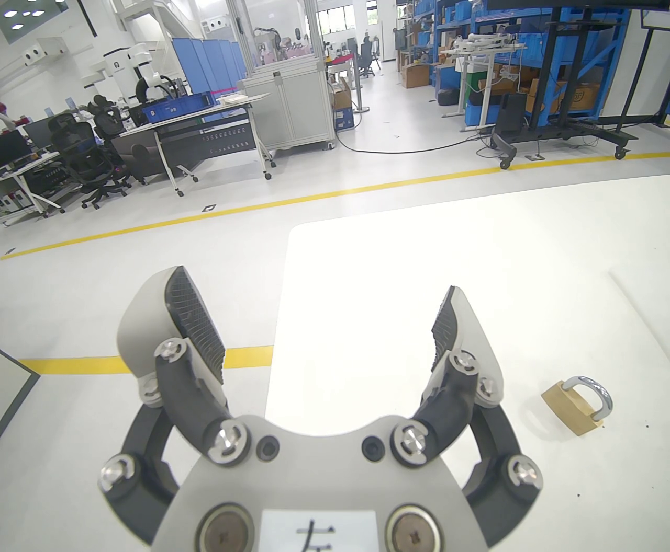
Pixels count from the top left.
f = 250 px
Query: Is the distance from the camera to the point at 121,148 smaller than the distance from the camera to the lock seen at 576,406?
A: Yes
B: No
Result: B
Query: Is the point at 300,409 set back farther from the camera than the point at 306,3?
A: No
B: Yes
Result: A
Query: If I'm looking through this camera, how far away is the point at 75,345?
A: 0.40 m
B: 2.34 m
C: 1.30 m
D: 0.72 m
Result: C
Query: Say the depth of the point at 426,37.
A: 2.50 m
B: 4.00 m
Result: B
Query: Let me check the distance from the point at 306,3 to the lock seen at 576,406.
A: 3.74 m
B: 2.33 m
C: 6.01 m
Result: A
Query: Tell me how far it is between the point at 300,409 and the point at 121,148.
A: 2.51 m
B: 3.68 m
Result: B
